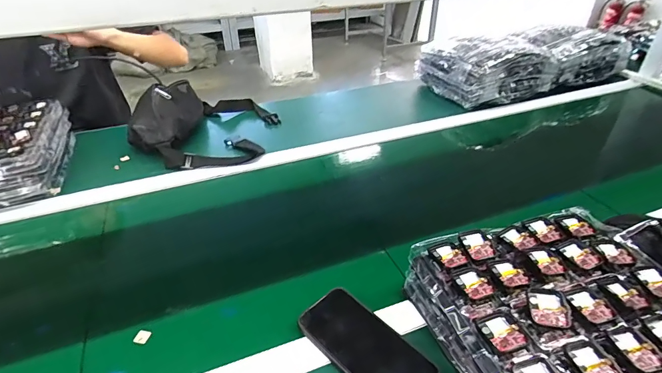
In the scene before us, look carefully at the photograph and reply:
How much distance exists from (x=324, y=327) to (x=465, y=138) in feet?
2.401

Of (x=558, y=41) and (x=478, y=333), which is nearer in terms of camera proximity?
(x=478, y=333)

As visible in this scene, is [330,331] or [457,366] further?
[330,331]

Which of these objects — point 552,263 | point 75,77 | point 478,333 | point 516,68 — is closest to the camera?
point 478,333

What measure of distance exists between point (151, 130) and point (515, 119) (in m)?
0.873

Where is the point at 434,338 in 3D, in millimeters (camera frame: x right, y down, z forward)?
(119, 175, 437)

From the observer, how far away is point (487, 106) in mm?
1007

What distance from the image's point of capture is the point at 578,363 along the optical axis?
34.5 centimetres

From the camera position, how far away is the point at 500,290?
412 millimetres

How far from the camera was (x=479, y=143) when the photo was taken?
102.5 cm

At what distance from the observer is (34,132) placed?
71.4cm

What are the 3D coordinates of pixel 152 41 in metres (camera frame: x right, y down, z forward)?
(-0.469, -0.381, 0.999)

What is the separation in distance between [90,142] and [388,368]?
2.713ft

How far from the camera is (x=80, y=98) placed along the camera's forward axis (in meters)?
1.096

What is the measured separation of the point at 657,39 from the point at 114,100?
1.696 meters

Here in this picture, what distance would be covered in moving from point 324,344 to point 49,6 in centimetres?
88.8

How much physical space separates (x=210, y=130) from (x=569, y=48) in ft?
3.271

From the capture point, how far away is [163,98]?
849 mm

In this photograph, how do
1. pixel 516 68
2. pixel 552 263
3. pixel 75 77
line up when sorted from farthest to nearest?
pixel 75 77 > pixel 516 68 > pixel 552 263

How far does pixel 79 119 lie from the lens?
1.111 meters

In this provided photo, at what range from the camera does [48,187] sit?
714mm

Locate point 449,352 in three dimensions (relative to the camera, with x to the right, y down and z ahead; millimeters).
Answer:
(128, 181, 412)
